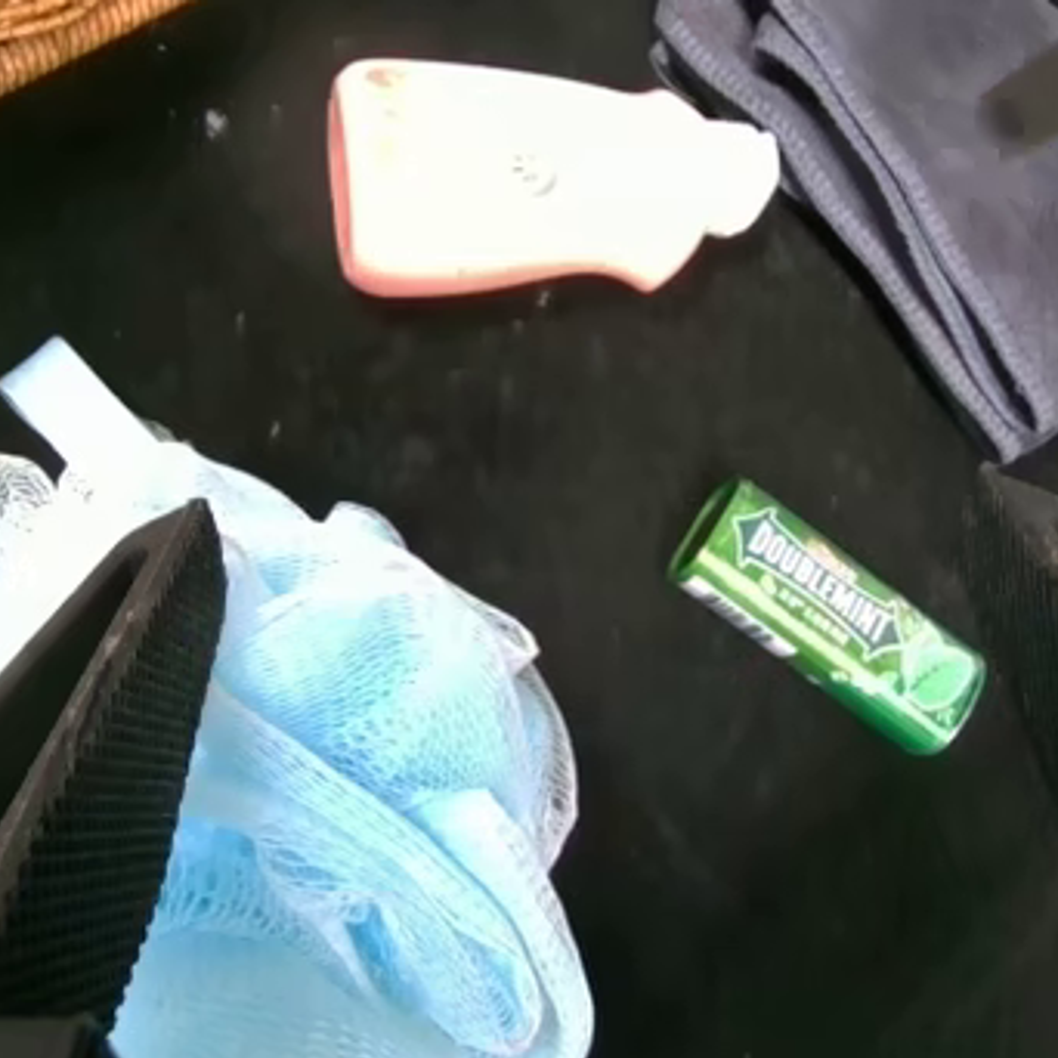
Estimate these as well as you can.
Can you tell how far the pink bottle is from the camera, in cm? Number only.
Answer:
23.1
Edge to edge, how wide is the pink bottle, in cm? Number only.
Answer:
4.6
Please tell me how long the green gum pack is. In cm, please. Number only.
Answer:
8.4
